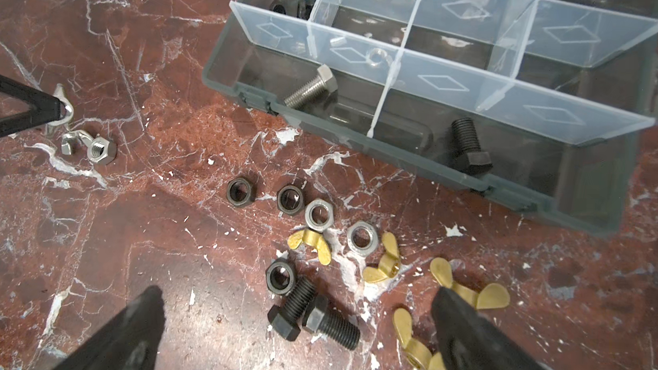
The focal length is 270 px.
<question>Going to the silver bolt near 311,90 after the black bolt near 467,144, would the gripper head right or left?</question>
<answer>Left.</answer>
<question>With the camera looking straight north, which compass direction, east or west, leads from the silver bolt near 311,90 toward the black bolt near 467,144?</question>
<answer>East.</answer>
